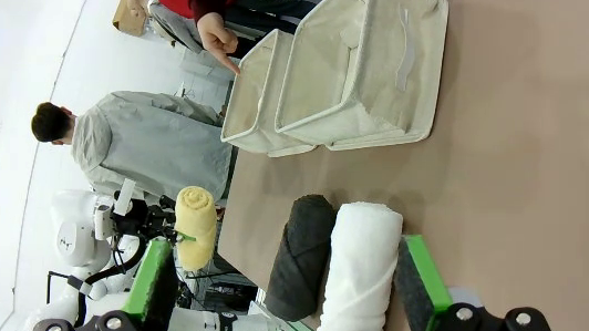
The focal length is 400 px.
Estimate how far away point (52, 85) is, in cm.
426.2
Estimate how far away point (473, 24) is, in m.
0.48
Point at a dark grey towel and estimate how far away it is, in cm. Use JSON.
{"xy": [293, 256], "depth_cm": 62.3}
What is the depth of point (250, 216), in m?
1.05
